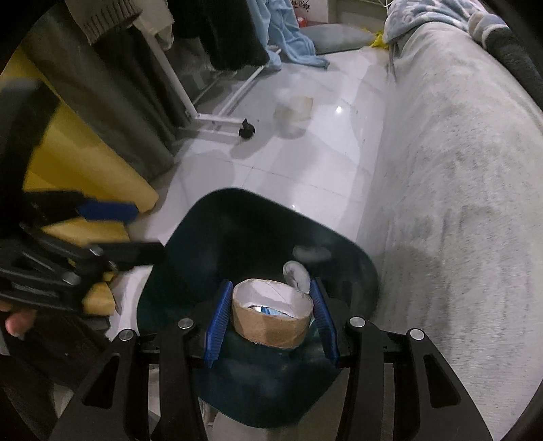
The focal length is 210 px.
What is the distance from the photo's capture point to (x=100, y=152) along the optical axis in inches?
13.78

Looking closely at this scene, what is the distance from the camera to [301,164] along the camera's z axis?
553 millimetres

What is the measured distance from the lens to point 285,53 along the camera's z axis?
72.8 centimetres

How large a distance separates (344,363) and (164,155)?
0.682 meters

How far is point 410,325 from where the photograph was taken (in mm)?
93

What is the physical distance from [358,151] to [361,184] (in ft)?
0.363

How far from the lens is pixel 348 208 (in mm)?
492

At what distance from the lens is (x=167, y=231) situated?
0.554 m

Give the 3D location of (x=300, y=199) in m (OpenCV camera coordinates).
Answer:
(0.074, -0.073, 0.520)

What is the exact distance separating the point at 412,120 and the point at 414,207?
16.0cm

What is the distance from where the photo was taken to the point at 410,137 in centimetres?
19.9

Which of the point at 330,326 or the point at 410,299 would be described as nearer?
the point at 330,326

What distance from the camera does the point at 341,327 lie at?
7.3 centimetres

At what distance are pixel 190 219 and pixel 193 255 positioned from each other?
51 mm

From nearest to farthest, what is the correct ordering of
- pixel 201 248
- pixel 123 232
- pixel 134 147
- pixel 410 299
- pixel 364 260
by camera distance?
pixel 410 299 → pixel 364 260 → pixel 201 248 → pixel 134 147 → pixel 123 232

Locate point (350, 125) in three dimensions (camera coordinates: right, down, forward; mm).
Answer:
(257, -332, 577)

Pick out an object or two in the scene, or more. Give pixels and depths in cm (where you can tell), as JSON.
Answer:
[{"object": "teal bin", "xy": [238, 237]}, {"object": "cardboard roll", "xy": [272, 317], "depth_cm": 8.3}]

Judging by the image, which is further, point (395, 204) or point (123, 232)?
point (123, 232)
